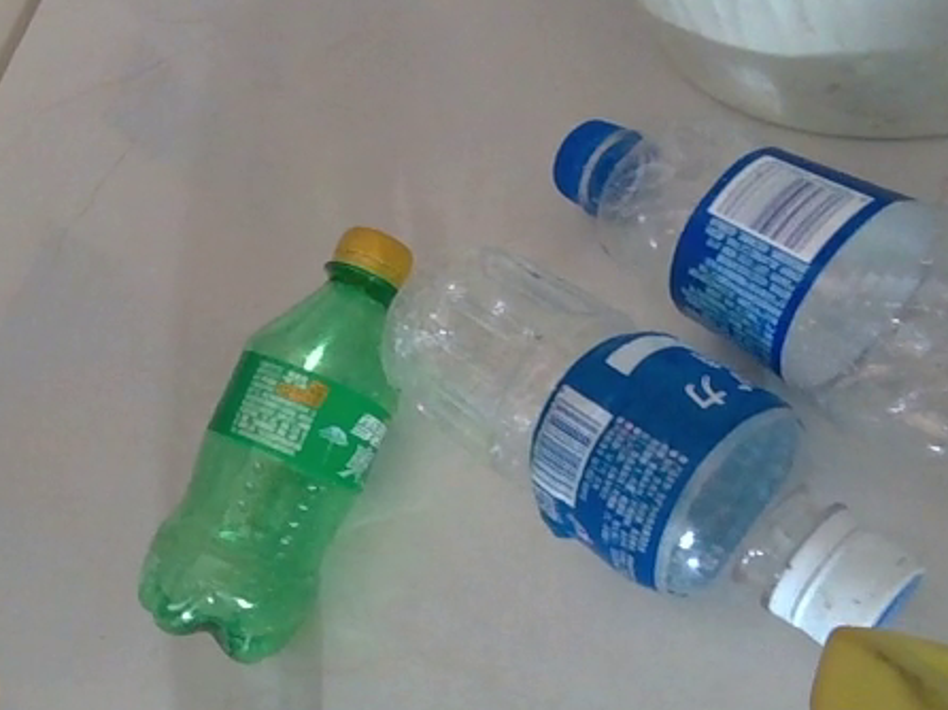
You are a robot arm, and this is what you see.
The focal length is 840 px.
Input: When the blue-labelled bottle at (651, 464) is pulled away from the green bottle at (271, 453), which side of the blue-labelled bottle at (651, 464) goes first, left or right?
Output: right
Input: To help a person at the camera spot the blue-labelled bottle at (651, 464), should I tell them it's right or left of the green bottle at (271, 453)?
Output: right
